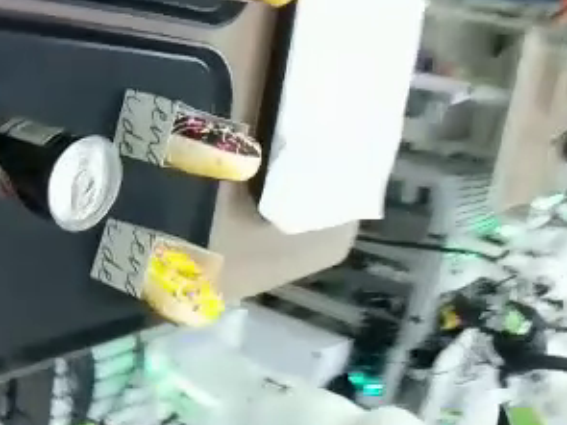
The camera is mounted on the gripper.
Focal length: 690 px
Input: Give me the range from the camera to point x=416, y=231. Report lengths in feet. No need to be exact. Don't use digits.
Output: Eight feet
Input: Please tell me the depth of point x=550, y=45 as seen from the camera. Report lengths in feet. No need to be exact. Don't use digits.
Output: Eight feet
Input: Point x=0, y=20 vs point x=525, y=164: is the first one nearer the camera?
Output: Yes
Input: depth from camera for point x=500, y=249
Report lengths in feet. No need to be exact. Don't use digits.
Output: Nine feet
